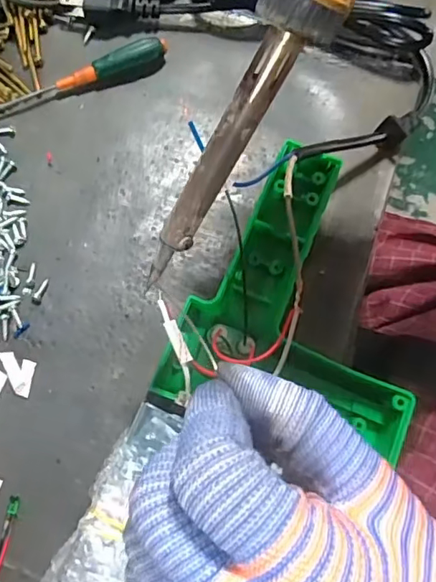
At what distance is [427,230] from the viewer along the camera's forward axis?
49.3 cm

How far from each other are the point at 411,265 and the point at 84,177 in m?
0.288

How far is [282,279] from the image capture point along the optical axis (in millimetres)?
277

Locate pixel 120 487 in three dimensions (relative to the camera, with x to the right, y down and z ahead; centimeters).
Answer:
(-4.5, 8.5, 23.0)

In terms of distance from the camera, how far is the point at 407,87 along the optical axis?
356 mm

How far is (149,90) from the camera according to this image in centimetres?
33.1

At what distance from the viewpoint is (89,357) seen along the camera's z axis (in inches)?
10.90

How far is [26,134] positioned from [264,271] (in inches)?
6.83

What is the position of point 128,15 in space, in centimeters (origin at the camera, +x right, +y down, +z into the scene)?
(-6.3, -19.0, 33.4)

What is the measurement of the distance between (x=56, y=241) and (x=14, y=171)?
2.16 inches

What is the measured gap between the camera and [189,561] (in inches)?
5.69

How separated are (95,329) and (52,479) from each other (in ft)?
0.256

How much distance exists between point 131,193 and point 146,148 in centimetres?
3.3

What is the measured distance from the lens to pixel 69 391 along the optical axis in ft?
0.885

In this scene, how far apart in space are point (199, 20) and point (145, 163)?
120 mm

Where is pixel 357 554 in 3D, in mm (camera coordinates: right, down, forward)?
(34, 66, 144)

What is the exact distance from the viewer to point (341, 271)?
306 mm

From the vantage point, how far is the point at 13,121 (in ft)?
1.014
